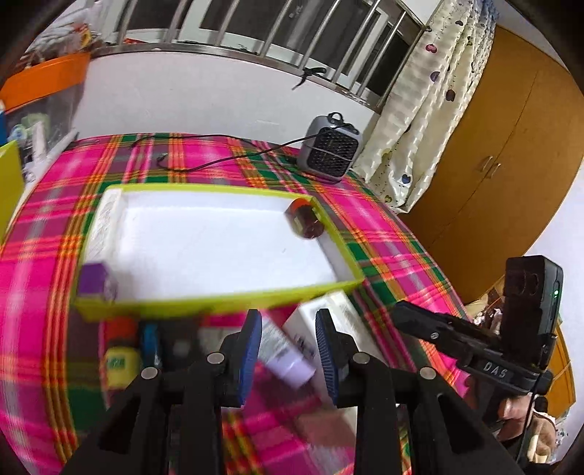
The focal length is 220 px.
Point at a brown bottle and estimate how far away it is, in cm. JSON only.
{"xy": [306, 223], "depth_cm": 28.3}
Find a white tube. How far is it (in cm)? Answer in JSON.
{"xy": [281, 351], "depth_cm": 16.8}
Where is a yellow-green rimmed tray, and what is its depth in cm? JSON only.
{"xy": [219, 301], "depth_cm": 16.6}
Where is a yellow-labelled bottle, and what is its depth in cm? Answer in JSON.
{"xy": [119, 360], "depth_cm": 10.2}
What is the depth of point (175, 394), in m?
0.061
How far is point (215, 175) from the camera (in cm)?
33.0
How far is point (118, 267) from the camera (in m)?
0.170
